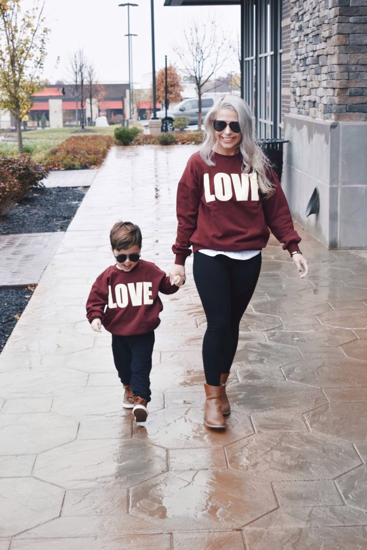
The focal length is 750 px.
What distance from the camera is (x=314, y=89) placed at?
980cm

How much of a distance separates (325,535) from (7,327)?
428cm

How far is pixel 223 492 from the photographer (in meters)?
3.56

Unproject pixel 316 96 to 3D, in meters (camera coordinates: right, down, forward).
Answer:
(1.71, -2.29, 9.65)

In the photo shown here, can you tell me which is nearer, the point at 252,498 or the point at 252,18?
the point at 252,498

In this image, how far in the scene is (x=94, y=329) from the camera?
4047 millimetres

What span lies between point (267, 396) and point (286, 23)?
30.5ft

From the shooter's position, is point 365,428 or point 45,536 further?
point 365,428

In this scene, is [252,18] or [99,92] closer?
[252,18]

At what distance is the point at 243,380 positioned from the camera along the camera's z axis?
5051 millimetres

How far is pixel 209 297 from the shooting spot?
13.6 feet

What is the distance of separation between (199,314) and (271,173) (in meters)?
2.68

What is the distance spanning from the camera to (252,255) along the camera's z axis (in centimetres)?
416

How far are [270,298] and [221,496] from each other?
3.69 m

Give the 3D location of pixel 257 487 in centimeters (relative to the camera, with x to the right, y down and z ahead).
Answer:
(36, 102, 361)

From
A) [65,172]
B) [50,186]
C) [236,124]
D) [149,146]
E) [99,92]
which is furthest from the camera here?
[99,92]

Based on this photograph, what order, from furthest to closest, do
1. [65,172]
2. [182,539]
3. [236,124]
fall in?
[65,172], [236,124], [182,539]

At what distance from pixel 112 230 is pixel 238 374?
5.28ft

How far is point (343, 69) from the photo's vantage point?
339 inches

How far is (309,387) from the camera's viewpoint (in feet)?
16.0

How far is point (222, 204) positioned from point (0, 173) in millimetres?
9777

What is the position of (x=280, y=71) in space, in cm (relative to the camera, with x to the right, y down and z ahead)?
(179, -373, 1379)

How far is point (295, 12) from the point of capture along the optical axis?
35.9 ft
